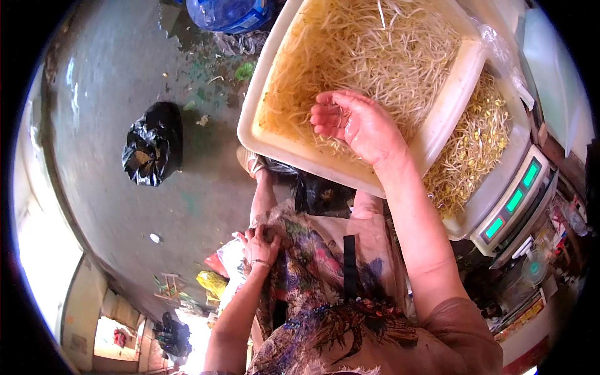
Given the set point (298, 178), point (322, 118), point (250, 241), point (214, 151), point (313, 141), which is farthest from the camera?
point (214, 151)

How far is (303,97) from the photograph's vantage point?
26.5 centimetres

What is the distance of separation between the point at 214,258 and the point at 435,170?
1.370 metres

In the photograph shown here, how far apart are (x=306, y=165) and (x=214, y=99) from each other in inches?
25.69

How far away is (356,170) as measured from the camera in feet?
1.089

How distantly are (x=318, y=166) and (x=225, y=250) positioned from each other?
2.587 feet

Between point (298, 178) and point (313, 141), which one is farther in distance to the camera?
point (298, 178)

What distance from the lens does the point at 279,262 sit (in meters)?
0.473

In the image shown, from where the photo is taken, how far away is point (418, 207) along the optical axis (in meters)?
0.244

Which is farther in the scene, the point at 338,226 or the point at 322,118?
the point at 338,226

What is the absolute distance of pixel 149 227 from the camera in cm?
108.5

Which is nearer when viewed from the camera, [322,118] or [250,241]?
[322,118]

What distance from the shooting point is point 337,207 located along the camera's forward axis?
3.532 ft

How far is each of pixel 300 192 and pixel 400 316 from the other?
19.31 inches

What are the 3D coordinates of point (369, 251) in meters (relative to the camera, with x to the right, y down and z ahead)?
(0.162, 0.163, 0.461)

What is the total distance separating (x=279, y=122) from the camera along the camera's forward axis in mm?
285

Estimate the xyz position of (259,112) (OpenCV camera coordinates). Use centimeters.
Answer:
(-7.3, -11.4, 27.0)

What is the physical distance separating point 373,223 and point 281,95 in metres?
0.379

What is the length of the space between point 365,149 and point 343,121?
6.2cm

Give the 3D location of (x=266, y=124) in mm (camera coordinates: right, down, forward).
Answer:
(-64, -99, 282)

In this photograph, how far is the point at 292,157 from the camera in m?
0.272

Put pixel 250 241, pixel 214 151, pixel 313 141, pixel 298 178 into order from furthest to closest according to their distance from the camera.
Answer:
pixel 214 151, pixel 298 178, pixel 250 241, pixel 313 141

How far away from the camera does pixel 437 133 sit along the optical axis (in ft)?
0.833
